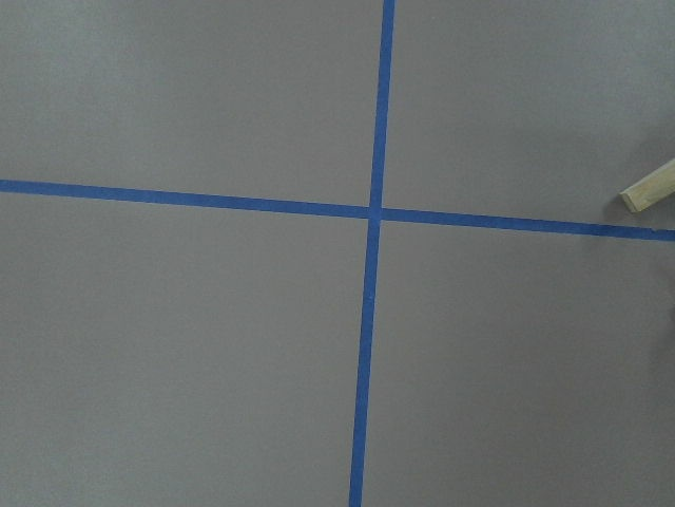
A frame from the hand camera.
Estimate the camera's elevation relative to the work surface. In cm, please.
About 40.0 centimeters.
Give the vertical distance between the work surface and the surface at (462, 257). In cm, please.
About 0.0 centimeters.
